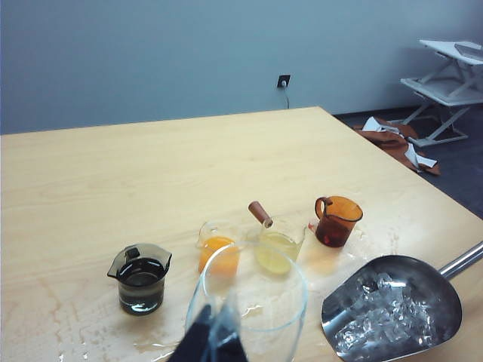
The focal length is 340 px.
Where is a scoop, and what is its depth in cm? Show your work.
Location: (392, 309)
Endpoints: (321, 317), (458, 297)
Size in the image = √((458 - 321)² + (317 - 297)²) = 138 px
Physical size ≈ 17.0 cm
Depth = focal length × physical size / size in the image = 340 × 17.0 / 138 = 41.9 cm
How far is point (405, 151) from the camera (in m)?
2.536
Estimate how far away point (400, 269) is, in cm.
46.1
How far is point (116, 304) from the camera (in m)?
0.395
